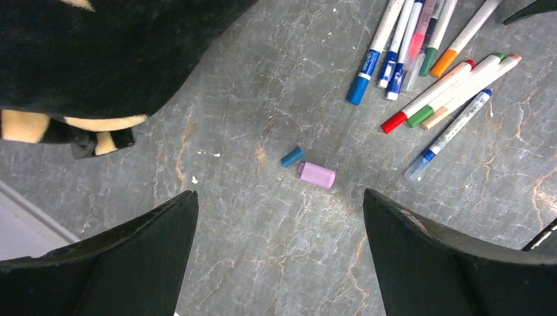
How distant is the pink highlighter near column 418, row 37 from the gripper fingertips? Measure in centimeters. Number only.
26.9
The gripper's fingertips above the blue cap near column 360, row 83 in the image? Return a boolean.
False
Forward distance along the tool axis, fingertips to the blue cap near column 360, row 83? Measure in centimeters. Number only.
19.2
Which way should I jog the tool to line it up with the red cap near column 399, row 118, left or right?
right
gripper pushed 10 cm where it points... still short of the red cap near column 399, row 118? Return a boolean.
True
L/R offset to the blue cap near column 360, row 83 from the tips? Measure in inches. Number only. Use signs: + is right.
3.7
